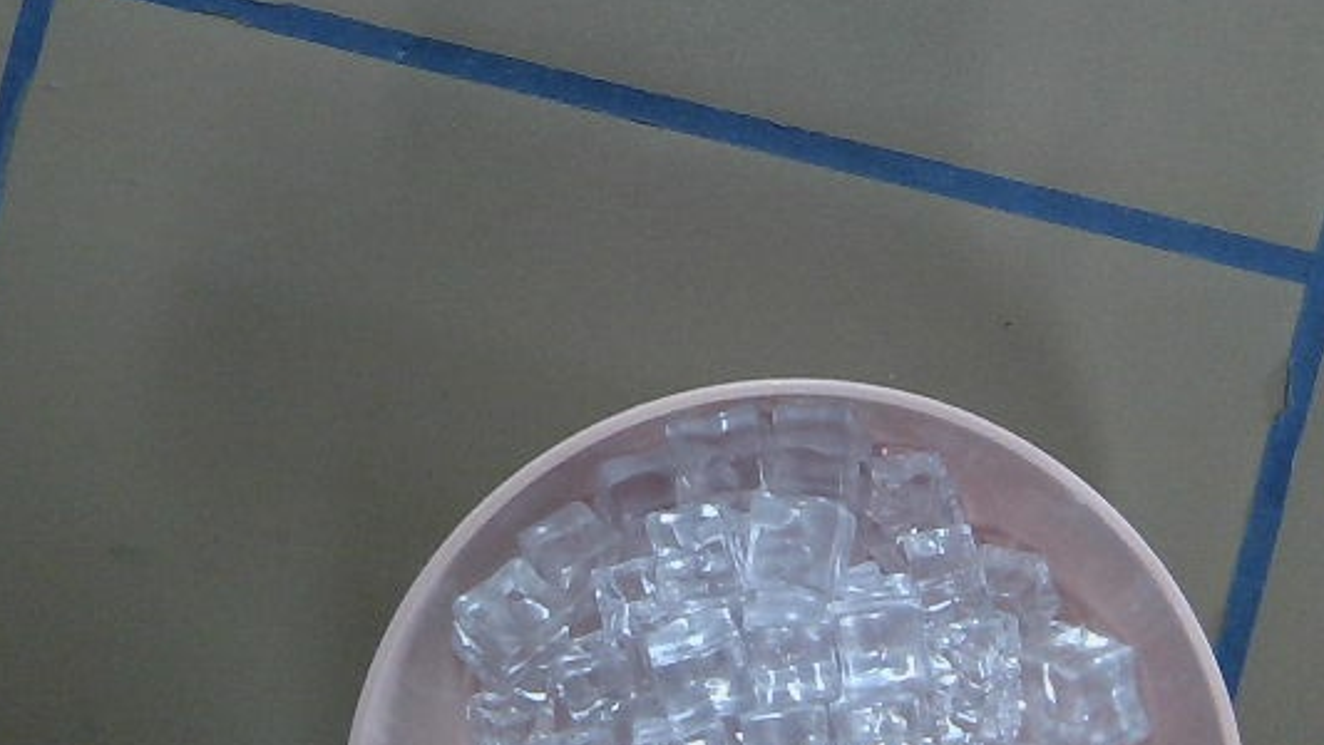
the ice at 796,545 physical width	26 mm
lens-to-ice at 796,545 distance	292 mm
